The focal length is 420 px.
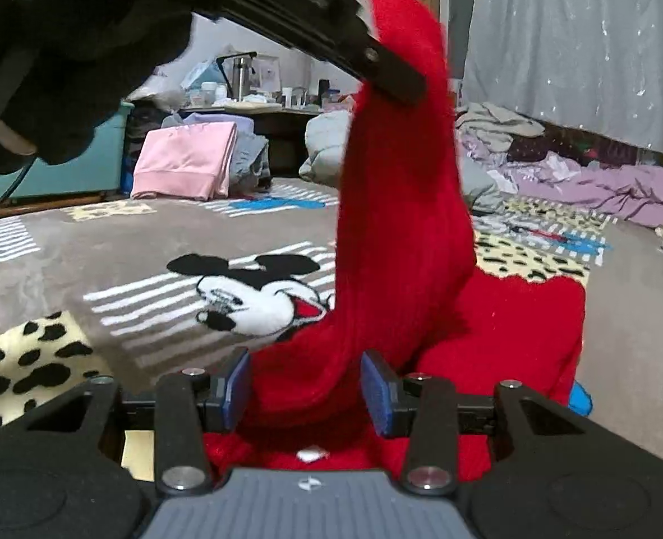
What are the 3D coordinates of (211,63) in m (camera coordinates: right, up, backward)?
(-0.530, 0.923, -1.650)

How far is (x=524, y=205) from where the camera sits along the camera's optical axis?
1031 millimetres

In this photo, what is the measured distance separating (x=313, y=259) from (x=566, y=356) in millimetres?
284

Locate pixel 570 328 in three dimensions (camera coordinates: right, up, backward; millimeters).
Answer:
(175, -44, -267)

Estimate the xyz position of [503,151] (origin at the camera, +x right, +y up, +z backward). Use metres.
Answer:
(0.605, 0.406, -1.328)

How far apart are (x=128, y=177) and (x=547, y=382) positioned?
135.3 cm

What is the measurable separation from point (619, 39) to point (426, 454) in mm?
1804

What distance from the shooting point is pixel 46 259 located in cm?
37.7

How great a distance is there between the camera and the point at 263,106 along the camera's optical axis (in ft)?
4.41

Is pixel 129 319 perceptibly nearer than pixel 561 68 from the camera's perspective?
Yes

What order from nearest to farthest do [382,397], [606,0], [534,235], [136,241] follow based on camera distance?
[382,397] → [136,241] → [534,235] → [606,0]

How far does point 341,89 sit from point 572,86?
4.051 ft

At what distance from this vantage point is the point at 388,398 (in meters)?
0.09

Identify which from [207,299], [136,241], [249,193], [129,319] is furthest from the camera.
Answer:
[249,193]

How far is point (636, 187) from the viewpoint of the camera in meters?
1.03

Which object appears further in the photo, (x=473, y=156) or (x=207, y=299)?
(x=473, y=156)

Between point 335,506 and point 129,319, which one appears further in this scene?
point 129,319

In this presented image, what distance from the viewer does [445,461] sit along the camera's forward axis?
6.2cm

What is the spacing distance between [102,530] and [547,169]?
1.43 meters

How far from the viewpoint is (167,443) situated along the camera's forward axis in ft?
0.21

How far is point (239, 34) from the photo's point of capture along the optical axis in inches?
72.13

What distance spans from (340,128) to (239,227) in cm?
51.0

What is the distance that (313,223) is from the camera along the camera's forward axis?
62.5 cm
